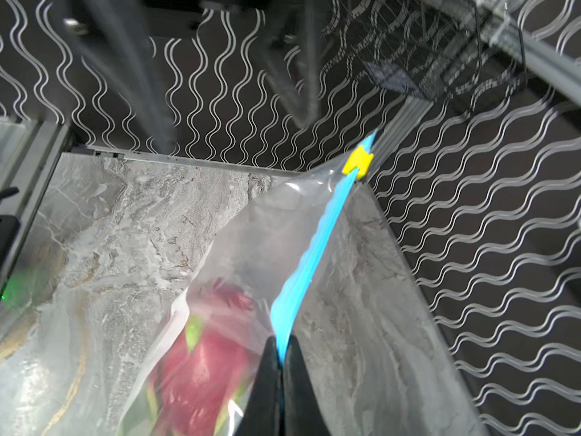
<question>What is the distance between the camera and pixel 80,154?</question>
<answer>43.3 cm.</answer>
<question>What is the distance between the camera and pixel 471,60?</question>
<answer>50.3 cm.</answer>
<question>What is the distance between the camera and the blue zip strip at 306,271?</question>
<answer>10.0 cm.</answer>
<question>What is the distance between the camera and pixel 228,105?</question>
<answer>50.7 cm.</answer>
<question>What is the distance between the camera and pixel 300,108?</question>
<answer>16.1 cm.</answer>
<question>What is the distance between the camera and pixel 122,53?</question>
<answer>8.5 cm.</answer>
